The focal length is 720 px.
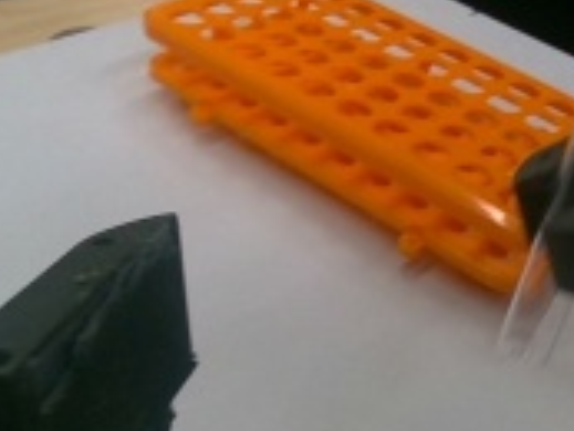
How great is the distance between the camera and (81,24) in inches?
20.58

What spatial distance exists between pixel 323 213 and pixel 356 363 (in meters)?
0.091

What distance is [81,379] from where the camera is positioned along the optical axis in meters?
0.072

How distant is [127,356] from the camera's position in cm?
8.1

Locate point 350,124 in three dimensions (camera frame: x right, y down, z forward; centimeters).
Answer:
(3.0, -4.1, 32.9)

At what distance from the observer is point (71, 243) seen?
0.329 m

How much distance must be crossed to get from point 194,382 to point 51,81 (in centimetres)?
22.2

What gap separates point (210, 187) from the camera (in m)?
0.364

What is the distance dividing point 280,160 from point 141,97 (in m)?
0.092

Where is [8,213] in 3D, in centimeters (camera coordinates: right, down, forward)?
(-11.9, 0.0, 33.8)

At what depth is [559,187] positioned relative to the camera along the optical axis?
0.540 feet

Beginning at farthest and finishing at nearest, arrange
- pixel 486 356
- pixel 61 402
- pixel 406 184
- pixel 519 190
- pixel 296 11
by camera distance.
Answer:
pixel 296 11
pixel 406 184
pixel 486 356
pixel 519 190
pixel 61 402

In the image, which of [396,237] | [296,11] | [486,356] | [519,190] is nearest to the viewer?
[519,190]

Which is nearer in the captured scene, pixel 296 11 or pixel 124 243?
pixel 124 243

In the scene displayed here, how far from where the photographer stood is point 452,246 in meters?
0.310

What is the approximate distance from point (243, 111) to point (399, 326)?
14.5cm

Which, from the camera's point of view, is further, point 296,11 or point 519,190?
point 296,11

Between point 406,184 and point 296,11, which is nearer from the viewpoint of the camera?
point 406,184

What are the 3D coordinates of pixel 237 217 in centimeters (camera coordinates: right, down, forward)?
(-2.2, 0.1, 34.8)

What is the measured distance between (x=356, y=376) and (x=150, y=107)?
0.206 meters

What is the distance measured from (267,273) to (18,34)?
0.926ft

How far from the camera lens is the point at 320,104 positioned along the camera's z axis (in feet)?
1.114

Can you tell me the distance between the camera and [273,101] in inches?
13.85
